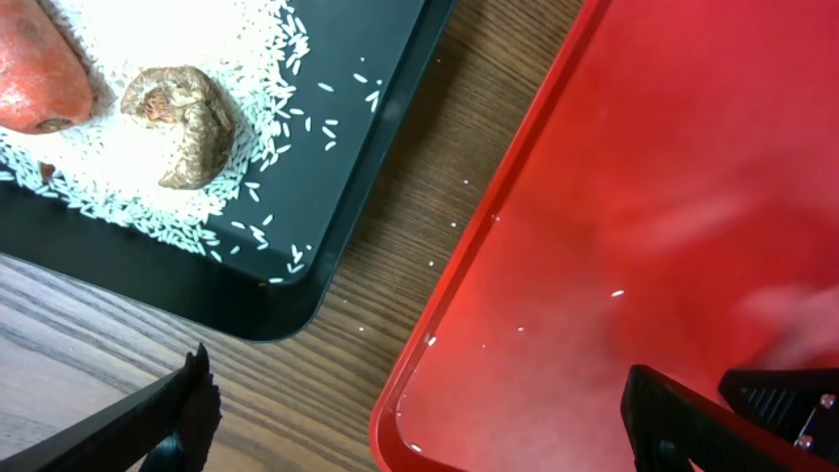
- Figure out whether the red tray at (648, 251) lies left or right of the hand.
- right
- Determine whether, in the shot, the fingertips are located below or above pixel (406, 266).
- below
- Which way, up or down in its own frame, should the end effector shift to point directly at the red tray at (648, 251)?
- down
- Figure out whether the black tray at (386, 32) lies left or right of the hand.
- left
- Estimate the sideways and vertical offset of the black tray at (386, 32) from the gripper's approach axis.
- left by 1.4 centimetres and up by 7.1 centimetres
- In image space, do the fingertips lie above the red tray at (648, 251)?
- no
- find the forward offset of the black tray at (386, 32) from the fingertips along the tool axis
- about 13.4 centimetres
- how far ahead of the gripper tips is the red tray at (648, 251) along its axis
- about 12.8 centimetres
